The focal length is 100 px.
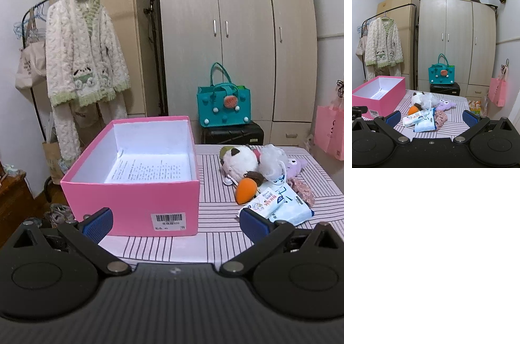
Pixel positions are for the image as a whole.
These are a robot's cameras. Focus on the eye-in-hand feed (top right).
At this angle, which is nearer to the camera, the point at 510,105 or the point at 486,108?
the point at 510,105

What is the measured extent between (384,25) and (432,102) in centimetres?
109.6

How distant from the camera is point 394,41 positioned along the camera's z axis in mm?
1076

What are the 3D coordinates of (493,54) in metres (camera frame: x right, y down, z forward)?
(0.765, -0.398, 1.066)

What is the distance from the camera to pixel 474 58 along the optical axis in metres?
1.124

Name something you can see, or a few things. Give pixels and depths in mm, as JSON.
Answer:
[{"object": "fluffy robe", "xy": [383, 43], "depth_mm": 922}, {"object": "striped table", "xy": [458, 124], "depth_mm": 356}, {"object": "purple plush", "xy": [446, 104], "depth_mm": 434}, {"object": "black suitcase", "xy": [445, 88], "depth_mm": 1059}, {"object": "floral scrunchie", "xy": [440, 118], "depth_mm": 342}, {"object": "white plush", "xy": [416, 98], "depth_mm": 418}]

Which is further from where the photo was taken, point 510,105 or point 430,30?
point 430,30

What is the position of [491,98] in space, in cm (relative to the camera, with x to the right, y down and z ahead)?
(63.8, 15.6, 97.0)

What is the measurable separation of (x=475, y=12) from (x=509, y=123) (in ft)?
4.422

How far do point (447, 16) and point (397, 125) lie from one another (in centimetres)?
122.3

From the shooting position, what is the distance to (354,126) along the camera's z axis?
60 millimetres

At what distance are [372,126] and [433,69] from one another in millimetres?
987

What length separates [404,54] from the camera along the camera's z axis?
1.292 metres

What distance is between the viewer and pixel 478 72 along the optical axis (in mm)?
1173

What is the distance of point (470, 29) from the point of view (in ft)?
3.286

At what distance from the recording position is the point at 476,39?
1.036 metres

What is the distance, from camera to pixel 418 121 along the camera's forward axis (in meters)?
0.327

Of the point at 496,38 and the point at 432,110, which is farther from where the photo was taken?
the point at 496,38
